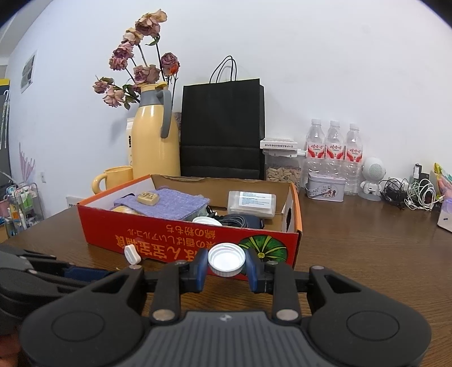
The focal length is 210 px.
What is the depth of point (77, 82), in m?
0.818
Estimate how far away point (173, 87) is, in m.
0.660
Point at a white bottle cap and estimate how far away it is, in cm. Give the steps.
Location: (226, 259)
Edge pixels: (226, 242), (226, 277)
Size in pixels = 277 − 242 = 35 px
Real size ≈ 2.3 cm
Depth = focal length × real size ÷ size in pixels = 210 × 2.3 ÷ 35 = 13.8 cm
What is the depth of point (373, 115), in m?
0.522
